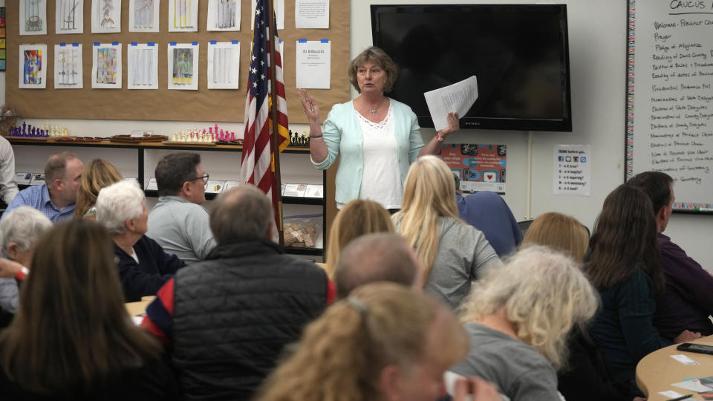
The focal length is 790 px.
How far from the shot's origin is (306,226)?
6.39 metres

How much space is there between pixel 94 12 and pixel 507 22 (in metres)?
3.67

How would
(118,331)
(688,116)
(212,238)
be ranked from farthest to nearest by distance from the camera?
(688,116)
(212,238)
(118,331)

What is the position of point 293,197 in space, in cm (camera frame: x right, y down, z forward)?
(-50, -2, 630)

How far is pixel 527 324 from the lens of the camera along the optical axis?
219 cm

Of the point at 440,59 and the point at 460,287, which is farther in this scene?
the point at 440,59

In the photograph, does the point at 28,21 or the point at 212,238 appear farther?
the point at 28,21

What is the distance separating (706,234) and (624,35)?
1549 mm

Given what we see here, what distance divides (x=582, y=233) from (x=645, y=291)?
373 millimetres

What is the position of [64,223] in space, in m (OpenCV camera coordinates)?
(-0.75, 0.06, 2.03)

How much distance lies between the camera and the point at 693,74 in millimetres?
5484

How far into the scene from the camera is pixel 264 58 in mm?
5266

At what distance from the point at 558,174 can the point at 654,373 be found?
3.11 m

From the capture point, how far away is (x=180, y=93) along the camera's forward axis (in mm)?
6789

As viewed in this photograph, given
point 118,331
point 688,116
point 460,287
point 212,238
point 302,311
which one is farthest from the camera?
point 688,116

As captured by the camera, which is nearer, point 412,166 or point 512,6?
point 412,166

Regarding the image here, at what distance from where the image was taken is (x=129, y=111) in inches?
274

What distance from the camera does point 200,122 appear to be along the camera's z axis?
22.2 ft

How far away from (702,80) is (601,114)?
710 mm

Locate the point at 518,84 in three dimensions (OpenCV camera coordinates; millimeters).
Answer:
(1172, -843, 5711)

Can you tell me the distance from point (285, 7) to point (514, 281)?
4.69 m

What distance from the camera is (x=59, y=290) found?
1.92 meters

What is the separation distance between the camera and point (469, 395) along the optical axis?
166 centimetres
